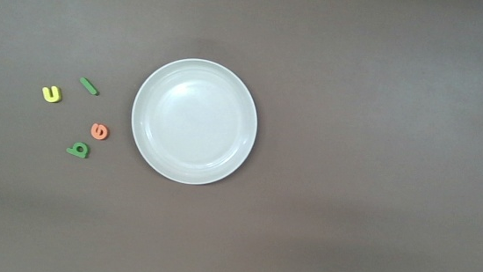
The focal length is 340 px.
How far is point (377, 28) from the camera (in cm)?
54.3
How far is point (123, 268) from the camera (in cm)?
60.8
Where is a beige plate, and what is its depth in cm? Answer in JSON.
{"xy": [195, 121], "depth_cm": 55.8}
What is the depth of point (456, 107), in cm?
56.7
